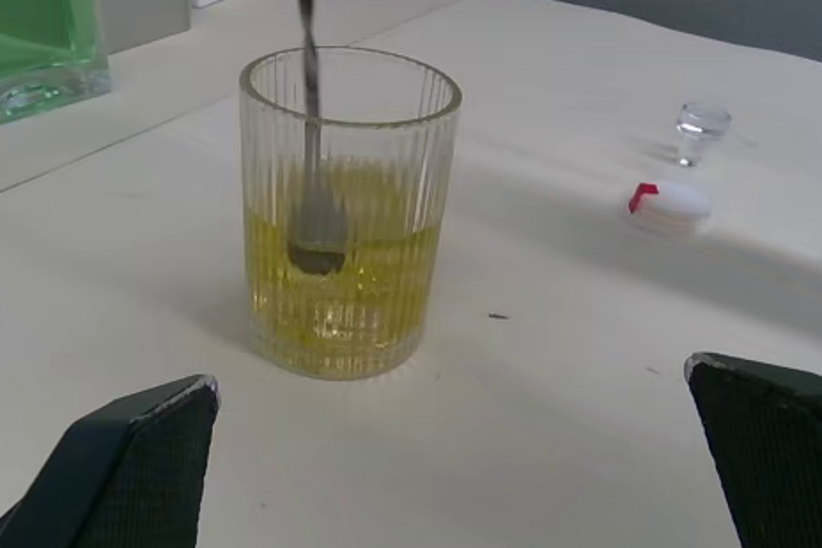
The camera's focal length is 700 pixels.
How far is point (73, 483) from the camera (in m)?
0.067
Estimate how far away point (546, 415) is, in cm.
24.1
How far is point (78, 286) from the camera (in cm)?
27.3
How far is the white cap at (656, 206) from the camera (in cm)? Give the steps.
Physical span ≈ 4.2 cm
Endpoints: (627, 204), (710, 211)
Apparent span = √((710 − 627)² + (211 − 204)²) = 83 px
Depth = focal length × physical span ÷ apparent span = 700 × 4.2 ÷ 83 = 35.4 cm
